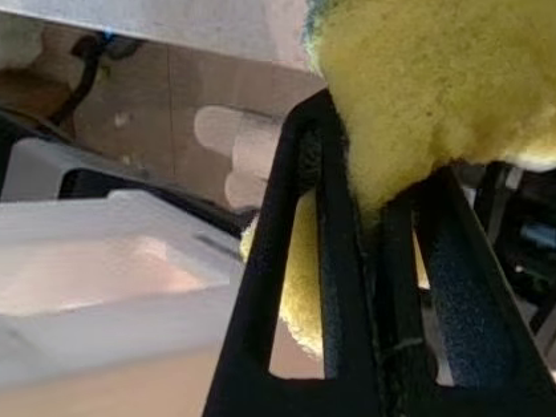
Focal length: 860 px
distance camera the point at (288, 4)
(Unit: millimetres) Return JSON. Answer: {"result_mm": 378}
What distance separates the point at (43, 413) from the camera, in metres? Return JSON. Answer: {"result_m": 0.281}
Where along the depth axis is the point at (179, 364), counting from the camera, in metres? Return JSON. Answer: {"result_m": 0.326}
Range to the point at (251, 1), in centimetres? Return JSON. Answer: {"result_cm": 39.1}
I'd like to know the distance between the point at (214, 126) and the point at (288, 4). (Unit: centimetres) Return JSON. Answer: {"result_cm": 144.4}
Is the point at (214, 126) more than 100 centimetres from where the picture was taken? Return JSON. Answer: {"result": true}
